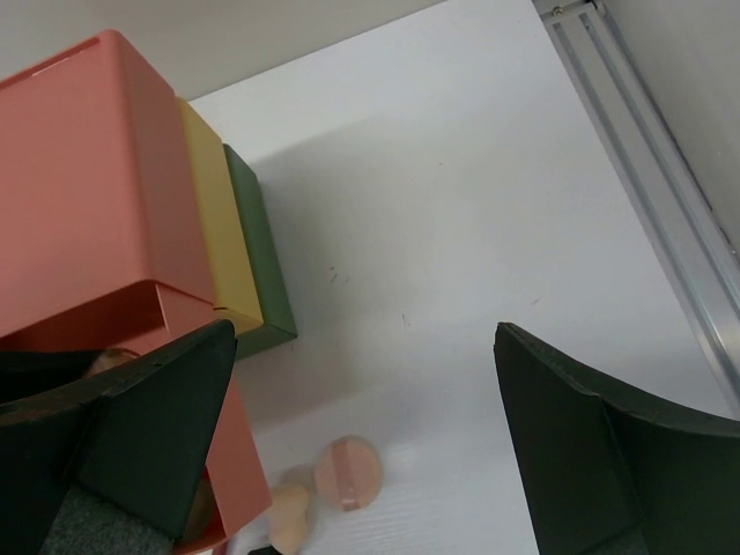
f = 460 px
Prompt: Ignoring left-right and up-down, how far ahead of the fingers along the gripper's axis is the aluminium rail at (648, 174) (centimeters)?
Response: I'd say 27.7 centimeters.

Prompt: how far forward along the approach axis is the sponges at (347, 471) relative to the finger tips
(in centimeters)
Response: 4.3 centimeters along the approach axis.

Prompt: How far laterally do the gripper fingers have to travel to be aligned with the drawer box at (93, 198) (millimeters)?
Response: Estimate: 174 millimeters left.

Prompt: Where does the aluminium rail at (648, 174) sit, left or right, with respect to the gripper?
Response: Right!

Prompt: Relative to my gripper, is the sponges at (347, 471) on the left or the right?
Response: My answer: left.

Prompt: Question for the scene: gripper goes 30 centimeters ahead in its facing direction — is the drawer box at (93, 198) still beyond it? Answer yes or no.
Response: no

